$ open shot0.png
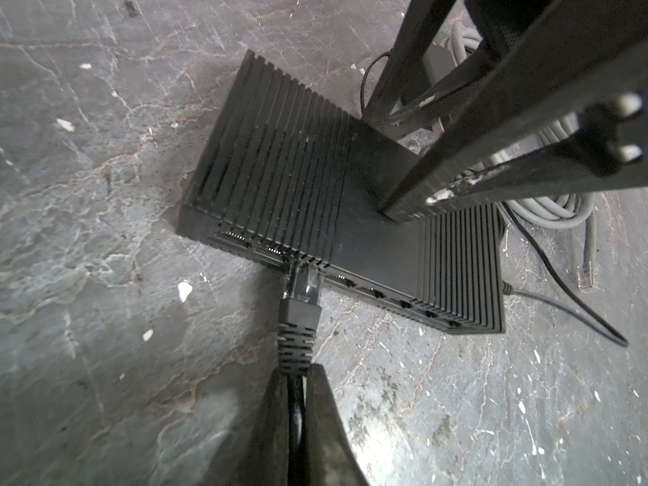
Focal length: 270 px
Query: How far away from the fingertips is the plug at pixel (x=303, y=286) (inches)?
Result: approx. 1.3 in
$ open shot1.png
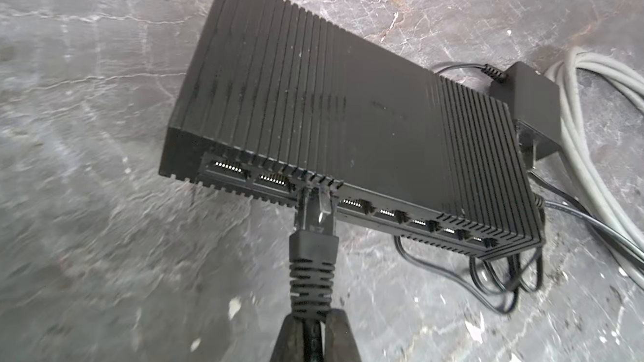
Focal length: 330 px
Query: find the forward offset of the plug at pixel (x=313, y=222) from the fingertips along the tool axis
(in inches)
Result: approx. 0.7 in
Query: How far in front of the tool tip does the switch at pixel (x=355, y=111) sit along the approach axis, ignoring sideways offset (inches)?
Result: approx. 1.9 in
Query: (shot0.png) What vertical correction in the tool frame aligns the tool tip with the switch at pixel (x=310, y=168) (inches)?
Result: 2.4 in up
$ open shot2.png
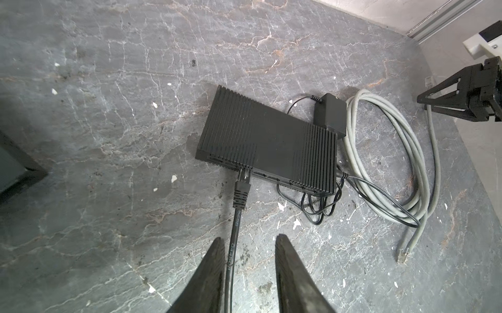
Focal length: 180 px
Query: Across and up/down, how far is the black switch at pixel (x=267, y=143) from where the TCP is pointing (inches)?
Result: 0.7 in right, then 0.6 in up
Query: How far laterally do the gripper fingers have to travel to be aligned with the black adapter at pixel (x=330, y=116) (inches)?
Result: 4.1 in right
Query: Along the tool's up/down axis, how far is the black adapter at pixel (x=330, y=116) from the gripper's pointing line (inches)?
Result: 0.9 in up
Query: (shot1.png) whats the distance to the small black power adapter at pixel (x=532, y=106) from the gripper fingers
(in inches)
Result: approx. 7.1 in
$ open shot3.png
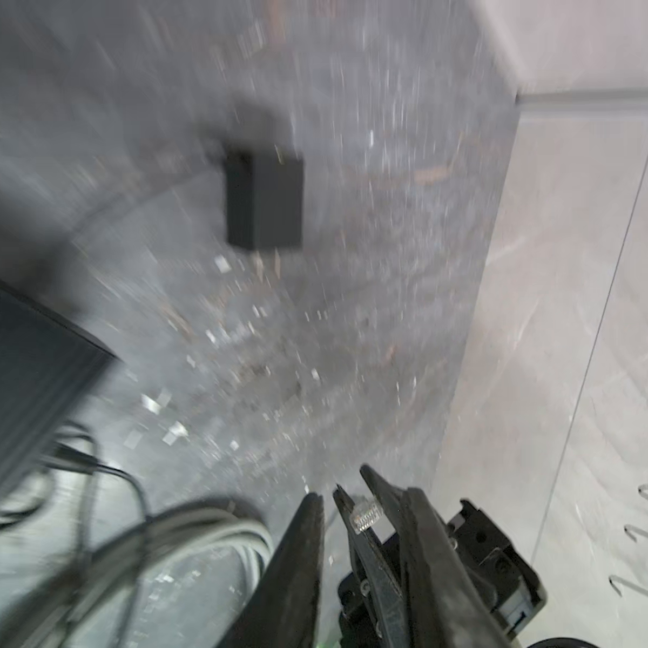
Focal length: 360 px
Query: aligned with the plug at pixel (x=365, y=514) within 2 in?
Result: nope
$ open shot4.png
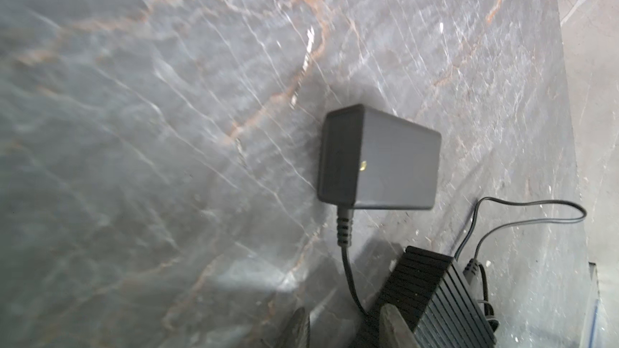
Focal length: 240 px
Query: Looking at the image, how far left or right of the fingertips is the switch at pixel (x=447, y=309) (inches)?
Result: 1.9 in right
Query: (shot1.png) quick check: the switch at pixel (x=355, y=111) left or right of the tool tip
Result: right
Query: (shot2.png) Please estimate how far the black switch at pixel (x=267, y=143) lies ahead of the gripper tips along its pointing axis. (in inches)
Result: approx. 3.7 in
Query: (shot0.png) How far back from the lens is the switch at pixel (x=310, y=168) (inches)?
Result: approx. 4.1 in
